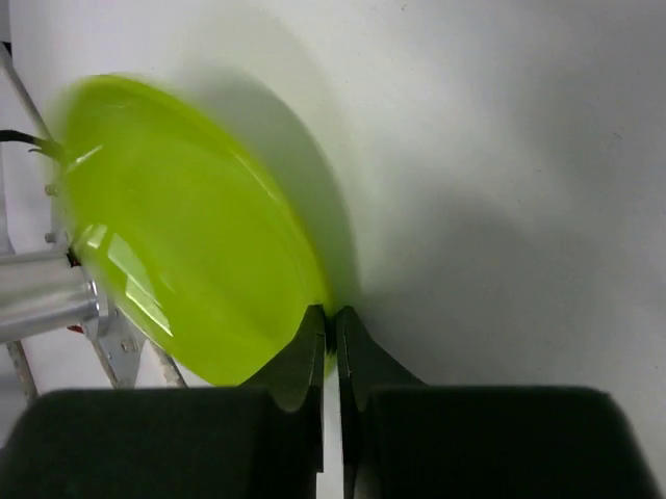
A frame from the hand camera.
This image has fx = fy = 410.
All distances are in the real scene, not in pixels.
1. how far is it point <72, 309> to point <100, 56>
Around 18.8 cm
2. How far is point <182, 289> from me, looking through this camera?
Around 20.9 cm
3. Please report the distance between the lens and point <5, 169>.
Around 49.7 cm
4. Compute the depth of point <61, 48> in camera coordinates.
Around 31.4 cm
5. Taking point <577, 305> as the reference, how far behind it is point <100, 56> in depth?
Around 16.7 cm
